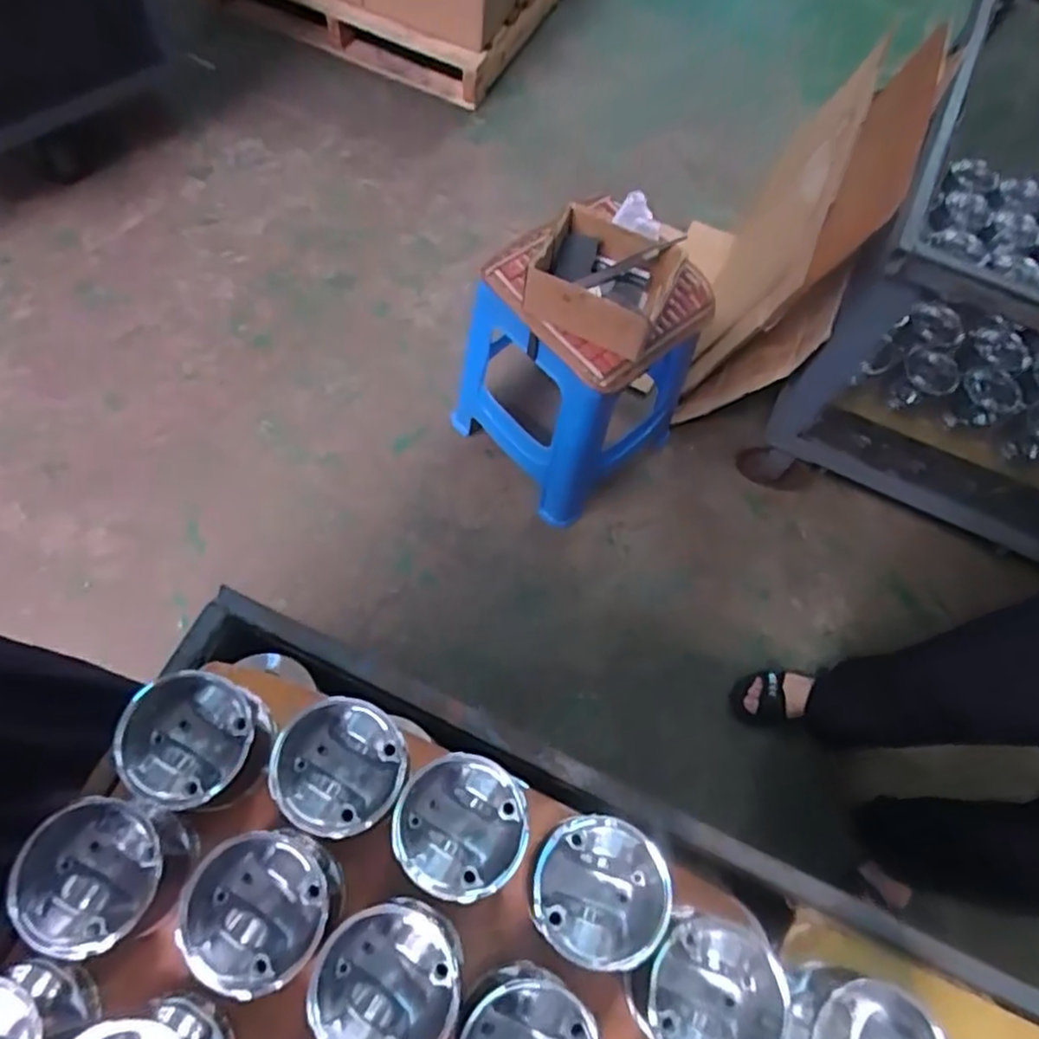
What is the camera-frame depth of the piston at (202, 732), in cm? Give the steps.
Edge pixels: (112, 741), (273, 741)
True size across the view ≈ 12.4 cm
Apparent size = 273 - 112 = 161 px
Focal length ≈ 680 px
Depth = focal length * true size / apparent size = 680 * 12.4 / 161 = 52.4 cm
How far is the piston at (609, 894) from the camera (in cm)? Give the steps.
Edge pixels: (600, 814), (600, 972)
True size across the view ≈ 11.5 cm
Apparent size = 972 - 814 = 158 px
Depth = focal length * true size / apparent size = 680 * 11.5 / 158 = 49.5 cm
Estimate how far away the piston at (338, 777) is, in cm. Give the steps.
Edge pixels: (338, 696), (338, 840)
True size across the view ≈ 10.9 cm
Apparent size = 840 - 696 = 144 px
Depth = focal length * true size / apparent size = 680 * 10.9 / 144 = 51.5 cm
